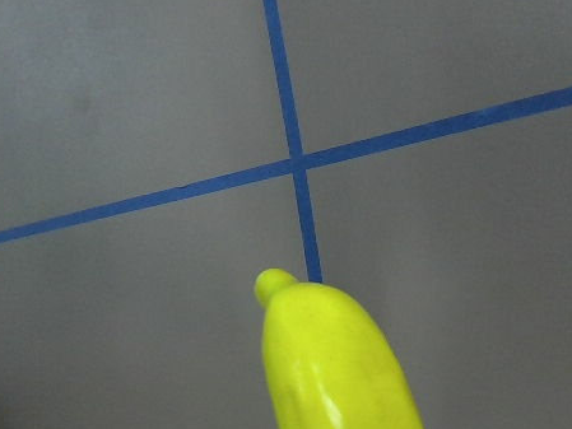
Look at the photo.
Question: Depth reading at the spot at pixel (302, 57) (mm)?
Answer: 398 millimeters

Question: If I'm looking through this camera, how far away is the spot at pixel (321, 414) (mm)?
Answer: 146 millimeters

Question: So how far away from us is the spot at pixel (455, 290) in this picture (mm)?
Answer: 344 millimeters

Question: Estimate the distance that separates the spot at pixel (321, 414) and the spot at pixel (61, 182). (Unit: mm)
Answer: 410 millimeters

Question: Depth to the spot at pixel (61, 182), please. (Unit: mm)
Answer: 500 millimeters

